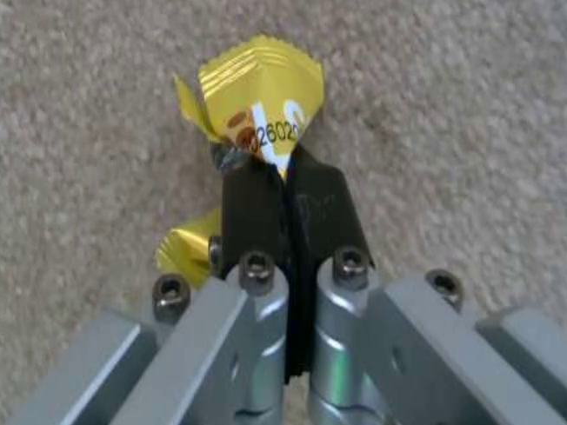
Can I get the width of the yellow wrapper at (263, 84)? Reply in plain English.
To fit around the yellow wrapper at (263, 84), the fingers should spread 3.3cm.
